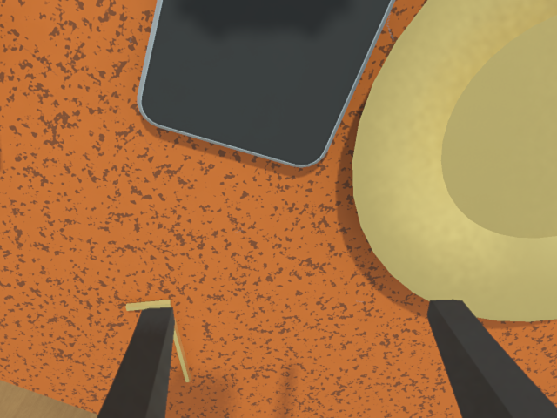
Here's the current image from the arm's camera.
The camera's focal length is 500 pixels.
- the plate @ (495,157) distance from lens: 21.3 centimetres.
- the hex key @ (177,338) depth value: 26.0 centimetres.
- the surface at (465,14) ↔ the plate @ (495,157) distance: 6.5 centimetres.
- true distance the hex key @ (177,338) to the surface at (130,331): 2.5 centimetres.
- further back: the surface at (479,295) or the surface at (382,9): The surface at (479,295).
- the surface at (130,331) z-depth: 26.1 centimetres.
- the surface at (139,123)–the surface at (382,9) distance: 10.1 centimetres.
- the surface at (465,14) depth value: 17.2 centimetres.
